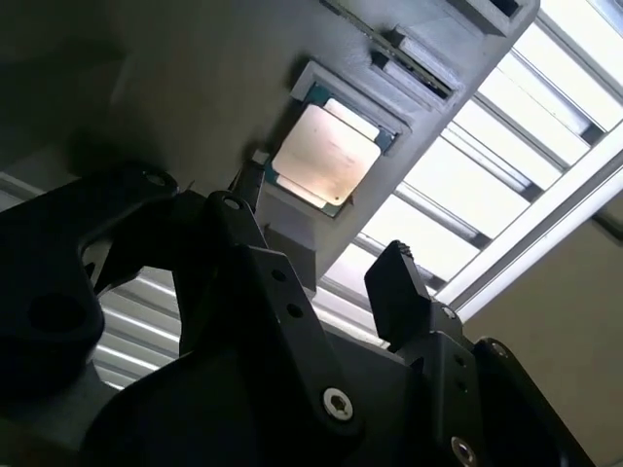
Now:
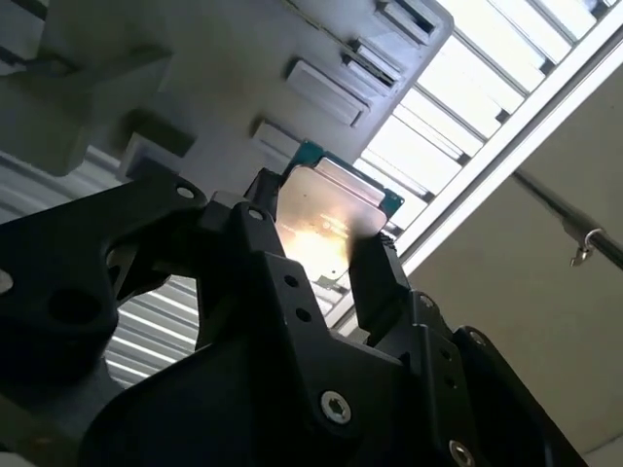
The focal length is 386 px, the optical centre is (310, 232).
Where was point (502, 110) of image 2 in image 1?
[594, 126]
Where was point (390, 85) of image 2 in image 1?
[446, 95]
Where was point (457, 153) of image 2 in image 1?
[522, 184]
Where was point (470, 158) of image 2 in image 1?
[542, 191]
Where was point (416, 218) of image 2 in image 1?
[463, 267]
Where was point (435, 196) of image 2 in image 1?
[492, 238]
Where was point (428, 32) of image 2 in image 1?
[510, 15]
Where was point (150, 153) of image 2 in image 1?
hidden
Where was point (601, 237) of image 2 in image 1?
out of view
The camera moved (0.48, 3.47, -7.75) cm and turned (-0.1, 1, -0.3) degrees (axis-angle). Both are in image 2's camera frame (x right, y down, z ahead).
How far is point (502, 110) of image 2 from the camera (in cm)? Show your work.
In image 1: (594, 126)
Lens distortion: small
With the camera's turn undone = (594, 126) rotated by (0.1, -1, 0.3) degrees = (584, 128)
Parallax in x = 584 - 502 = 82 px
Pixels from centre = 584 - 310 = 274 px
Depth = (focal length * move right - pixels from centre * move ahead) / parallax = (386 * 0.48 - 274 * (-7.75)) / 82 = (185.28 - (-2123.5)) / 82 = 2308.78 / 82 = 28.2 cm
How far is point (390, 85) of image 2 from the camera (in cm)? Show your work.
In image 1: (446, 95)
Lens distortion: small
With the camera's turn undone = (446, 95) rotated by (0.1, -1, 0.3) degrees = (439, 96)
Parallax in x = 439 - 390 = 49 px
Pixels from centre = 439 - 310 = 129 px
Depth = (focal length * move right - pixels from centre * move ahead) / parallax = (386 * 0.48 - 129 * (-7.75)) / 49 = (185.28 - (-999.75)) / 49 = 1185.03 / 49 = 24.2 cm
